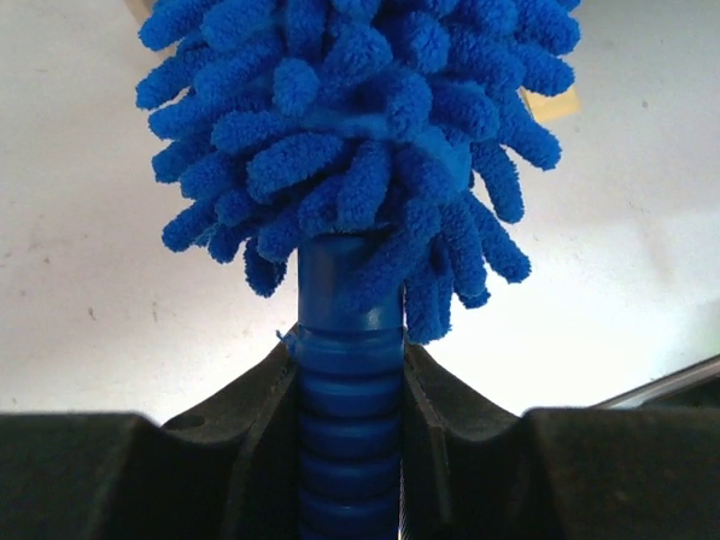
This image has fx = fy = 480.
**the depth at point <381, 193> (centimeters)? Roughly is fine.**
That's 9 cm.

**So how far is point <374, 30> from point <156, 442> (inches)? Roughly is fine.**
Around 3 in.

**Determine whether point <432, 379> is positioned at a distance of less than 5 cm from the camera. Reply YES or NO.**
NO.

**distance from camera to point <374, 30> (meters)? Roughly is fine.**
Depth: 0.09 m.

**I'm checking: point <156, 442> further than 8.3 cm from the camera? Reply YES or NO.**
NO.

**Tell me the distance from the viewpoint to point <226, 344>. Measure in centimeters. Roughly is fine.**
Roughly 42 cm from the viewpoint.

